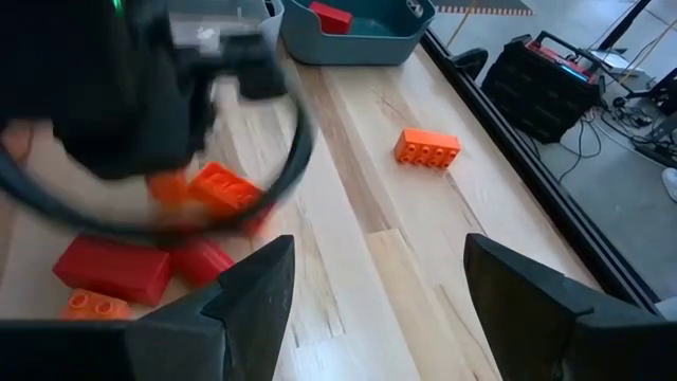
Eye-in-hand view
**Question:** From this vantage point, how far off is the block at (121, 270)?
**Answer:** 22.2 centimetres.

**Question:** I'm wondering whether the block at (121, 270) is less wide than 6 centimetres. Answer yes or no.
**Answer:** Yes.

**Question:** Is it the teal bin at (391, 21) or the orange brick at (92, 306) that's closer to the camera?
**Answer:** The orange brick is in front.

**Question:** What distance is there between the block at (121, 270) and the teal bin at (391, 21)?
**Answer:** Roughly 50.0 centimetres.

